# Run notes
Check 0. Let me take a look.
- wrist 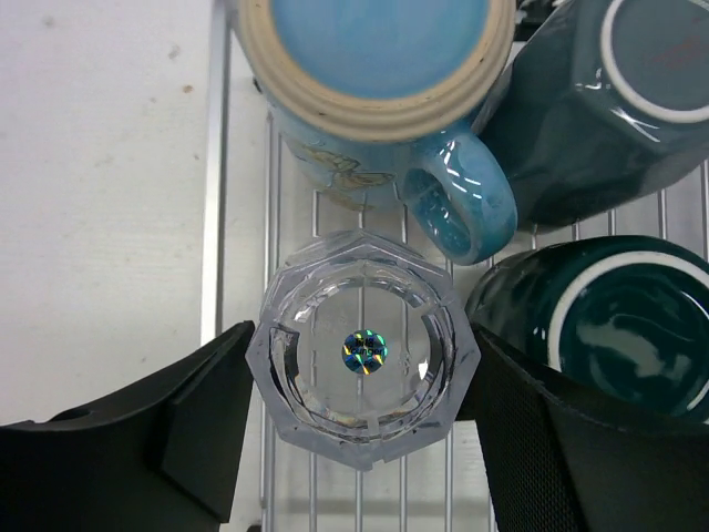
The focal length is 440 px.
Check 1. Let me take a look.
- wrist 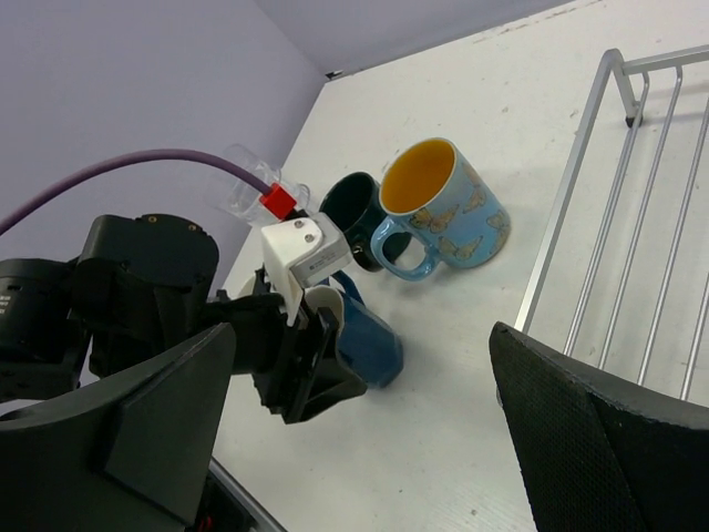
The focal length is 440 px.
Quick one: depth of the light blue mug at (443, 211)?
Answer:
38.1 centimeters.
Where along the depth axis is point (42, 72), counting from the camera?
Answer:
62.5 centimeters.
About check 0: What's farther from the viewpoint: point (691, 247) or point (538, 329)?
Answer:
Point (691, 247).
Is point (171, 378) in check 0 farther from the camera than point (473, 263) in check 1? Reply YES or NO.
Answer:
NO.
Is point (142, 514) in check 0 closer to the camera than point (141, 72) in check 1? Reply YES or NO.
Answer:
YES.
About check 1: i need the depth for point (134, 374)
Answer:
9.8 centimeters.
